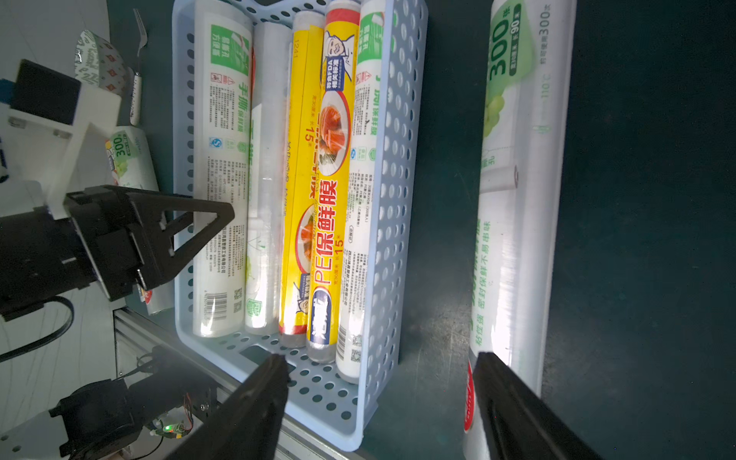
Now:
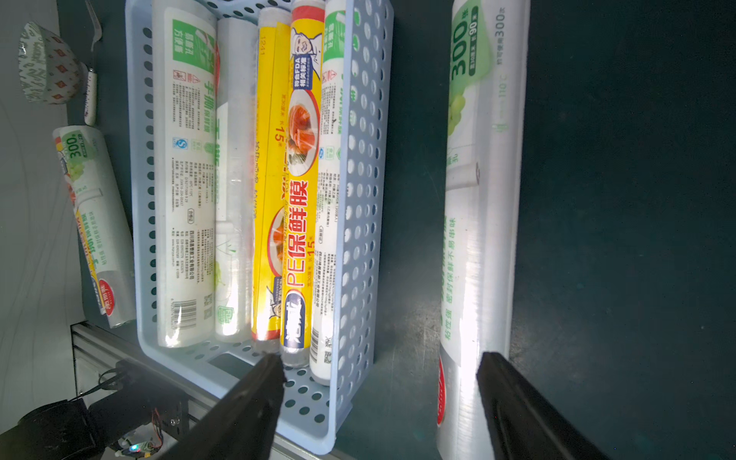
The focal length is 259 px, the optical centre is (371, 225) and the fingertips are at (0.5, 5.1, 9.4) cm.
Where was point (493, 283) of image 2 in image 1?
[528, 289]
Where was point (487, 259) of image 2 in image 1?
[523, 265]
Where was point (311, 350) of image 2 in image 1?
[338, 347]
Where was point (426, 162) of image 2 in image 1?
[458, 163]
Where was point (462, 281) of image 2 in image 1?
[496, 287]
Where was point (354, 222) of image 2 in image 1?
[385, 222]
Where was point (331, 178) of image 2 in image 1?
[362, 178]
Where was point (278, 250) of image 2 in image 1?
[306, 247]
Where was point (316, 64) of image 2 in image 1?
[348, 66]
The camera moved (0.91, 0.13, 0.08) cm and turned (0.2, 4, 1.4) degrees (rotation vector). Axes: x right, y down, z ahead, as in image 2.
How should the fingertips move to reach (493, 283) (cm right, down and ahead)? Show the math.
In image 1: (528, 289)
Lens distortion: small
With the camera's turn undone = (528, 289) rotated by (-0.2, -4, -1.4) degrees = (506, 284)
Parallax in x = 506 - 493 = 13 px
Pixels from centre = 506 - 371 = 135 px
Depth = (focal length * move right - pixels from centre * move ahead) / parallax = (259 * 0.91 - 135 * 0.08) / 13 = (235.69 - 10.8) / 13 = 224.89 / 13 = 17.3 cm
Right of the camera: about 8.1 cm
Down from the camera: about 3.6 cm
From the fingertips = (right, down, depth) - fingertips = (8.1, 3.6, 17.3) - (0.5, 5.1, 9.4) = (7.6, -1.5, 7.9) cm
Between the fingers? no
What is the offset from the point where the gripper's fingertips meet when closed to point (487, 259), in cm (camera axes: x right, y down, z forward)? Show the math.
In image 1: (523, 265)
Lens distortion: small, but non-square pixels can throw off triangulation
Depth: about 16.4 cm
Right of the camera: about 7.3 cm
Down from the camera: about 2.0 cm
From the fingertips = (right, down, depth) - fingertips = (7.3, 2.0, 16.4) - (0.5, 5.1, 9.4) = (6.8, -3.1, 7.0) cm
Between the fingers? no
